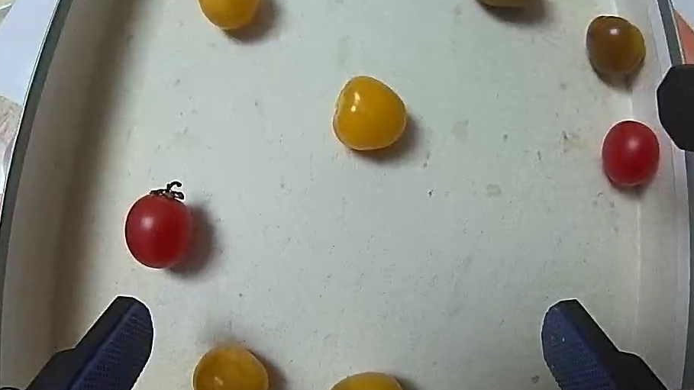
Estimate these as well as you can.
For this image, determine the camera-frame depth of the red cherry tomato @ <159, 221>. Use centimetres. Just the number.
12.6

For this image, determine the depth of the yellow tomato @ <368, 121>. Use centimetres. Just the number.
13.4

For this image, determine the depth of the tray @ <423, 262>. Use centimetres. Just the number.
14.0

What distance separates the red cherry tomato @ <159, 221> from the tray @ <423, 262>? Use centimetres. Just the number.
7.9

